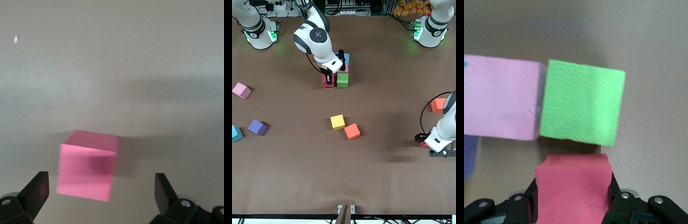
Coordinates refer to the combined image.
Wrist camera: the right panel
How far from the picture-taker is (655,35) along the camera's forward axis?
19.3 centimetres

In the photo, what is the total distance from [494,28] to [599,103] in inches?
5.94

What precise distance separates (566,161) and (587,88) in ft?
0.204

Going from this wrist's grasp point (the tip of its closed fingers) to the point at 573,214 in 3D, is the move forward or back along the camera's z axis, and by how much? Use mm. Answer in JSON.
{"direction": "back", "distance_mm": 29}

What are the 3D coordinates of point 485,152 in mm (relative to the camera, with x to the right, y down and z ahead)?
(-103, 47, 214)

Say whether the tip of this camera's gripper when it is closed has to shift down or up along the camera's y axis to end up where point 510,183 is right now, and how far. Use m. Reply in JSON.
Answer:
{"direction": "down", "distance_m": 0.023}

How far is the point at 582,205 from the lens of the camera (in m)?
0.135

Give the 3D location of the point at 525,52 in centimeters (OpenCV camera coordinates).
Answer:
(-5.6, -6.6, 20.4)

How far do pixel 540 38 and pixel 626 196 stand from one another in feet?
0.582

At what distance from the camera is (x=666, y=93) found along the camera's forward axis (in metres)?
0.196

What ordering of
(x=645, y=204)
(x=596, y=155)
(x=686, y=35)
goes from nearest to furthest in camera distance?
(x=645, y=204)
(x=596, y=155)
(x=686, y=35)

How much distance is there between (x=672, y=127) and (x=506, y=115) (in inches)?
6.86

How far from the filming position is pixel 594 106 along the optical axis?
144 millimetres

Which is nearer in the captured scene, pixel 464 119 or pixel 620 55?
pixel 464 119

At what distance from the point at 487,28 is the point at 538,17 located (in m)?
0.058

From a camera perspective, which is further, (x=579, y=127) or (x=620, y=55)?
(x=620, y=55)

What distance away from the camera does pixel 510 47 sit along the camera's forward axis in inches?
8.04

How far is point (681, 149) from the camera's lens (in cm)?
19.9

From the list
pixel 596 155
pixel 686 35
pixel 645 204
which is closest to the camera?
pixel 645 204

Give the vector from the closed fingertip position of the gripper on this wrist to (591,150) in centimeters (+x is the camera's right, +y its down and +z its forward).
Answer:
(1.8, -1.6, 4.2)

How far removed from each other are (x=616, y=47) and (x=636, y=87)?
0.164 ft

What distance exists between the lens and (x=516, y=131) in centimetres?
14.9

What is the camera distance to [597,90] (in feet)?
0.470

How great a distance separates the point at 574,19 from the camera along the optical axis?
198mm

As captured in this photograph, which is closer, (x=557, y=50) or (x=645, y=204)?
(x=645, y=204)

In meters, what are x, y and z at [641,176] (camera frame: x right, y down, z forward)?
(0.076, 0.075, 0.204)

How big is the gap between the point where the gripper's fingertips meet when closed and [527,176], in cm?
7.6
